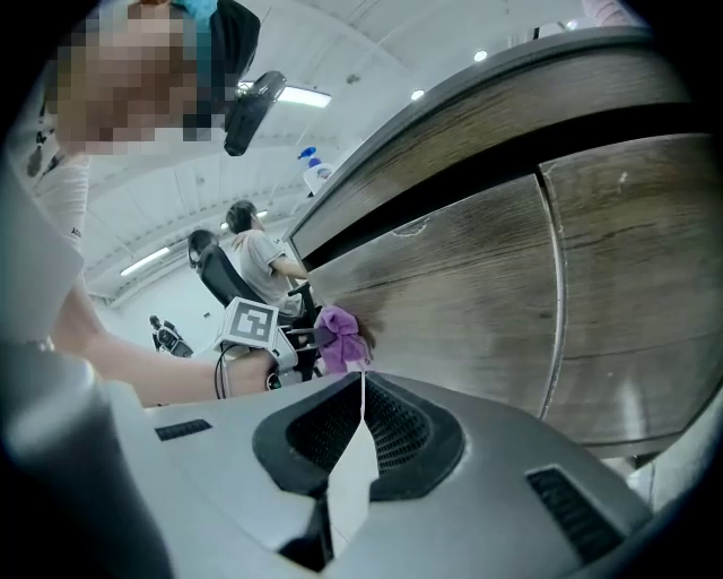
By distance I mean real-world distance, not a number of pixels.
The spot at pixel 272,197 lies at a distance from the spot at pixel 505,366 of about 4522 millimeters.
The estimated depth of the spot at pixel 288,160 from the camera is 2728 millimeters.
The depth of the spot at pixel 306,274 is 352 millimeters.
